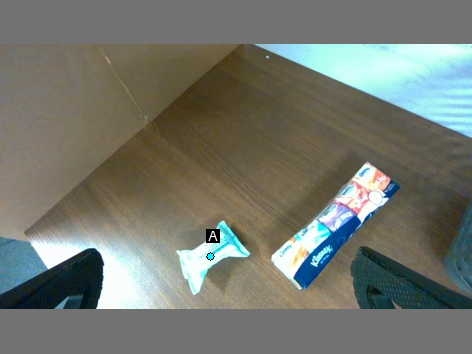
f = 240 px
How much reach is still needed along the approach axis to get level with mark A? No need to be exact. About 0.25 m.
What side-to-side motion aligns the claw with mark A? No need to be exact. Left 0.05 m.
